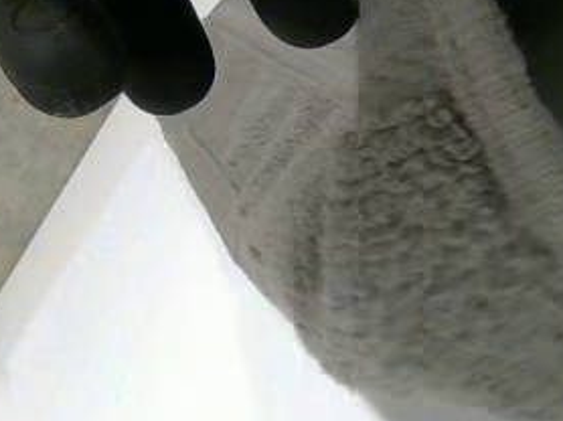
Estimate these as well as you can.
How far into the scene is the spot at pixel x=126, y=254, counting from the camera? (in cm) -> 41.0 centimetres
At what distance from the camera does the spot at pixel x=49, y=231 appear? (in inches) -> 23.6 inches
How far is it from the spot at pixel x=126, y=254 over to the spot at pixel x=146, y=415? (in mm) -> 128 millimetres
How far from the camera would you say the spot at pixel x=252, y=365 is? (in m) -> 0.248 metres
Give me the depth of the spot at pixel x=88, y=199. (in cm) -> 54.0 centimetres
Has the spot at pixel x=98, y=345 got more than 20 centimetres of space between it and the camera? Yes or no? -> Yes
